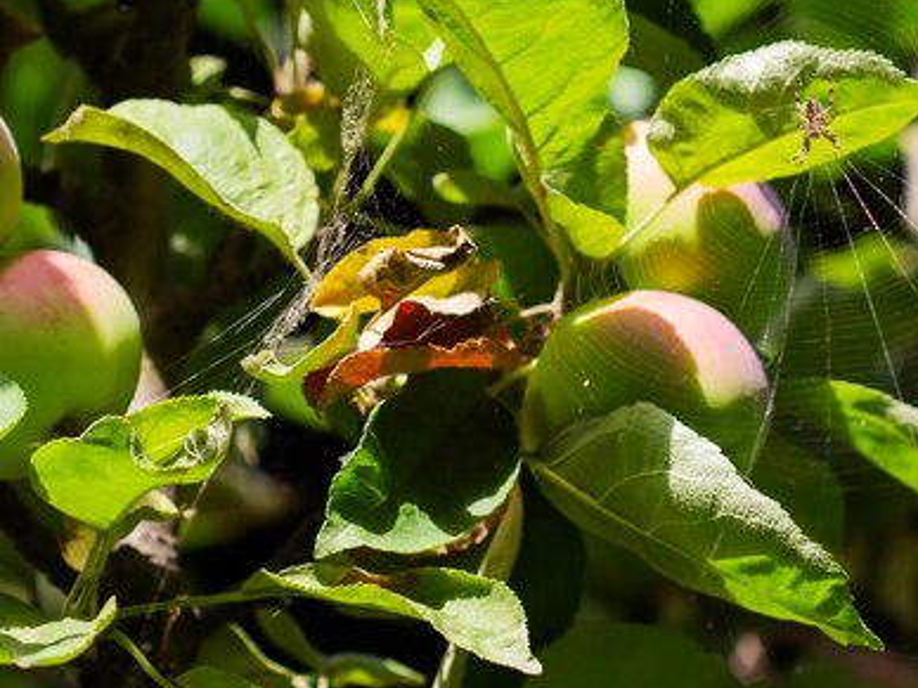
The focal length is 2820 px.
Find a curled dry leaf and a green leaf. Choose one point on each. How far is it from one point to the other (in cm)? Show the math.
Curled dry leaf: at (419, 346), depth ≈ 61.0 cm
Green leaf: at (694, 518), depth ≈ 59.4 cm
Gap in the image plane ≈ 7.0 cm
Depth gap = 61.0 - 59.4 = 1.6 cm
Distance = sqrt(gap in the image plane^2 + depth gap^2) = sqrt(7.0^2 + 1.6^2) = 7.2 cm
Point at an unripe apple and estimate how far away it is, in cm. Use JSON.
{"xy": [649, 370], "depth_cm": 62.9}
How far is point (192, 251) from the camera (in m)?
0.786
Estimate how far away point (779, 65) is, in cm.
59.9
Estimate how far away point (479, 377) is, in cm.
63.8
